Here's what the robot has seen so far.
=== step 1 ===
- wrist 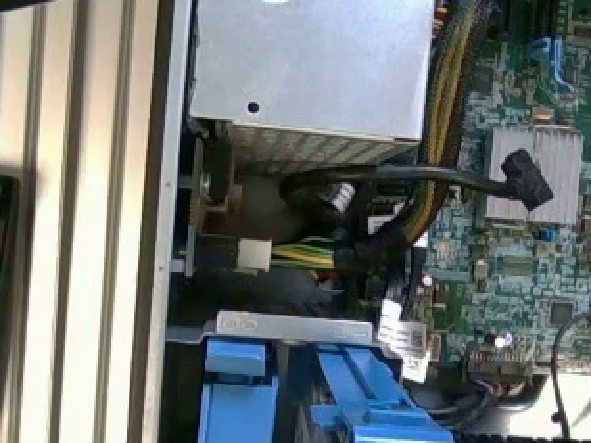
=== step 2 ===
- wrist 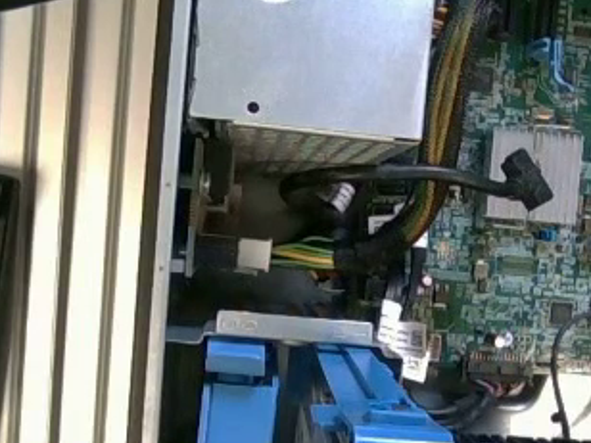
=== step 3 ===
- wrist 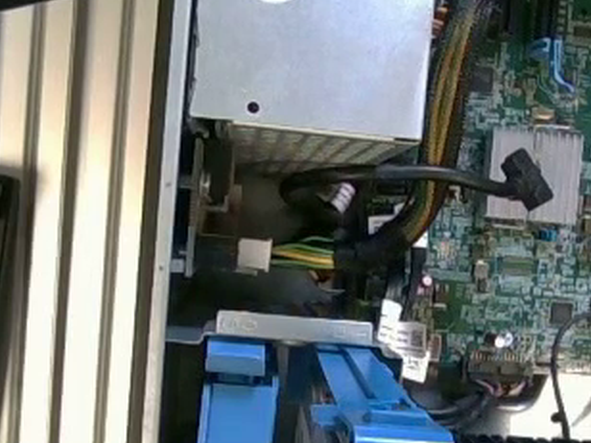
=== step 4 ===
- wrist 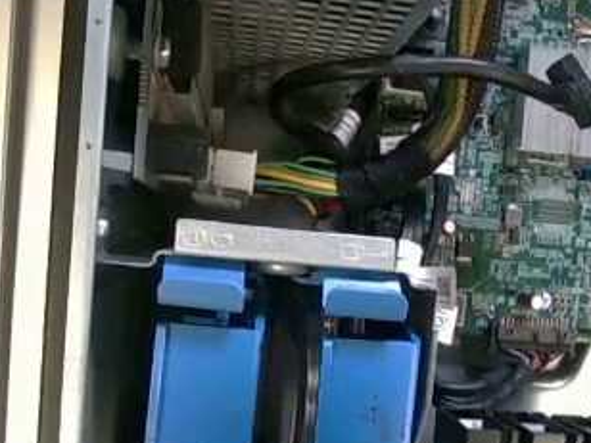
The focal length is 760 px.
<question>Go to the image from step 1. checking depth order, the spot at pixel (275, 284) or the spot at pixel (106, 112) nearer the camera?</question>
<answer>The spot at pixel (275, 284).</answer>
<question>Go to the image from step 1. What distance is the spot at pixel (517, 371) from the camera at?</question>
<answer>Around 36.2 cm.</answer>
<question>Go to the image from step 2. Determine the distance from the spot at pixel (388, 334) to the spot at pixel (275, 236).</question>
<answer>Around 7.5 cm.</answer>
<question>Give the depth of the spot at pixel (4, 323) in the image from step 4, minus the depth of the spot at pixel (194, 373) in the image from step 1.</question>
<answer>7.6 cm.</answer>
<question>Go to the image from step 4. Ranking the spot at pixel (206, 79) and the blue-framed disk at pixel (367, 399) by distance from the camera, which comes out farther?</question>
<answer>The spot at pixel (206, 79).</answer>
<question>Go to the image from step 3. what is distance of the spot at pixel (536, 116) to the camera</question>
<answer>Around 35.3 cm.</answer>
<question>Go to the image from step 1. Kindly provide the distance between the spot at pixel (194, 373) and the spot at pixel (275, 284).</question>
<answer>Around 7.6 cm.</answer>
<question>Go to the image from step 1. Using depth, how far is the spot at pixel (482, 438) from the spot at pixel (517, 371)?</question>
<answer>Around 6.5 cm.</answer>
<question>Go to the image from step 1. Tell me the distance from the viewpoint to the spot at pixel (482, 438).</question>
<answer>Around 30.7 cm.</answer>
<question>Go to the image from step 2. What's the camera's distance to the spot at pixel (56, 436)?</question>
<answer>Around 35.5 cm.</answer>
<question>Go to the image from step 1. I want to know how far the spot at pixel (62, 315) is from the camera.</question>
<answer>Around 35.8 cm.</answer>
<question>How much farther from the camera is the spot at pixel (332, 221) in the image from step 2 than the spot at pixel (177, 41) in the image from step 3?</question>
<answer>15.7 cm.</answer>
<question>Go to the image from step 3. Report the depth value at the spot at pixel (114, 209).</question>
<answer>Around 35.4 cm.</answer>
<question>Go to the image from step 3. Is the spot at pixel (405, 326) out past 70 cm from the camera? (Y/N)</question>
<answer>N.</answer>
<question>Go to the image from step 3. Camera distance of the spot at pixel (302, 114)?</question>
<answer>Around 19.8 cm.</answer>
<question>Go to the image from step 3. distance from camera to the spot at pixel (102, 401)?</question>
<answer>Around 34.8 cm.</answer>
